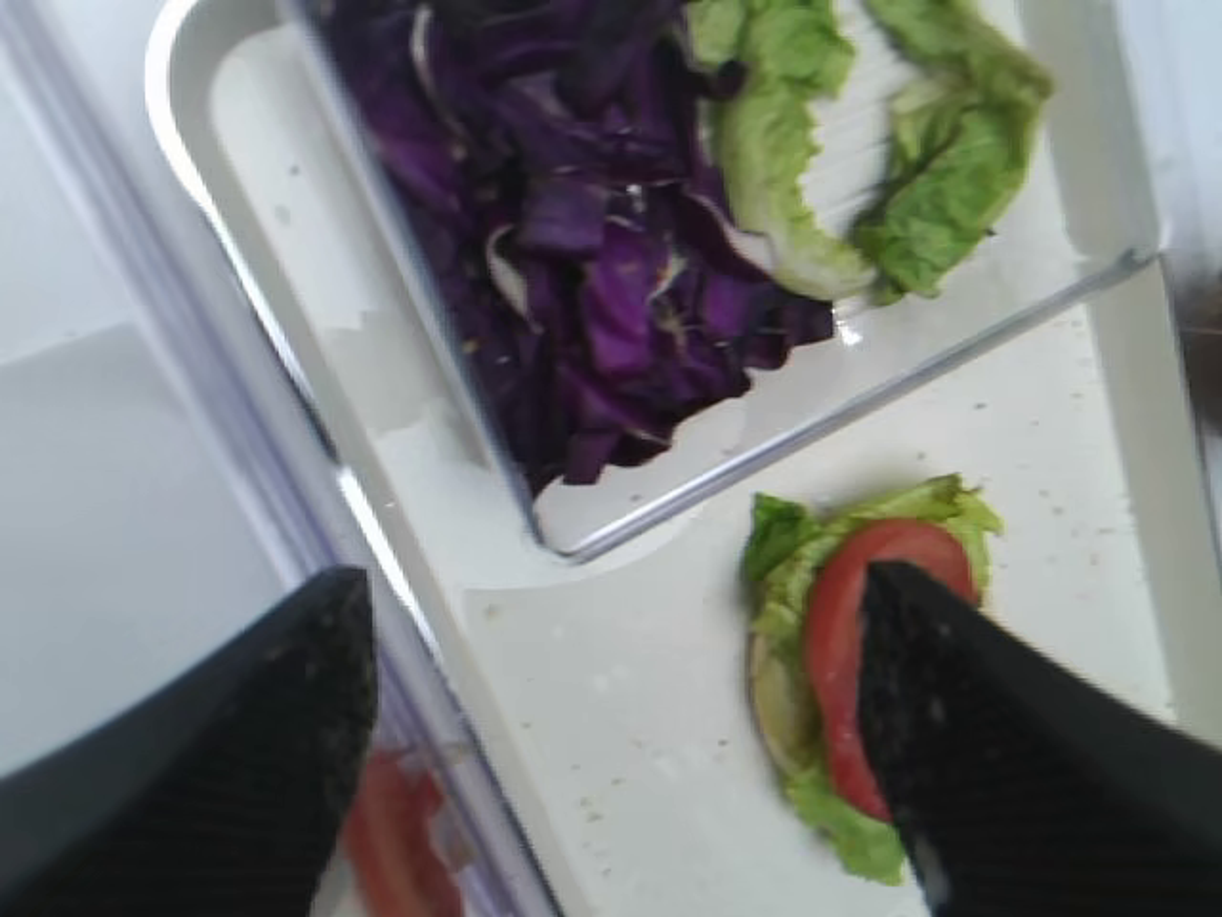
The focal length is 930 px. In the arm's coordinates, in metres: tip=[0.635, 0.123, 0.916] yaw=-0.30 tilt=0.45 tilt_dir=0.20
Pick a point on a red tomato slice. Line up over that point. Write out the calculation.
Red tomato slice: at (927, 545)
Going straight down, the gripper lands at: (416, 452)
Gap right in the picture: about 0.136 m
Gap up in the picture: about -0.033 m
Picture right, in the arm's axes = (cos(yaw), sin(yaw)) = (cos(-0.30), sin(-0.30)) = (0.955, -0.296)
Picture up, in the arm's axes = (-sin(yaw), cos(yaw)) = (0.296, 0.955)
Move = gap right * picture right + gap up * picture up = 0.136 * (0.955, -0.296) + (-0.033) * (0.296, 0.955) = (0.120, -0.072) m
Target = tip + move = (0.635, 0.123) + (0.120, -0.072) = (0.755, 0.051) m
Length of the move = sqrt(0.120^2 + (-0.072)^2) = 0.140 m
Lined up before the move (within 0.02 m)? 0.140 >= 0.02, so no
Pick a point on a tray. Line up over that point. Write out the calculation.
Tray: at (596, 673)
Going straight down, the gripper lands at: (416, 452)
Gap right in the picture: about 0.048 m
Gap up in the picture: about -0.069 m
Picture right, in the arm's axes = (cos(yaw), sin(yaw)) = (cos(-0.30), sin(-0.30)) = (0.955, -0.296)
Picture up, in the arm's axes = (-sin(yaw), cos(yaw)) = (0.296, 0.955)
Move = gap right * picture right + gap up * picture up = 0.048 * (0.955, -0.296) + (-0.069) * (0.296, 0.955) = (0.025, -0.080) m
Target = tip + move = (0.635, 0.123) + (0.025, -0.080) = (0.660, 0.043) m
Length of the move = sqrt(0.025^2 + (-0.080)^2) = 0.084 m
Lined up before the move (within 0.02 m)? 0.084 >= 0.02, so no
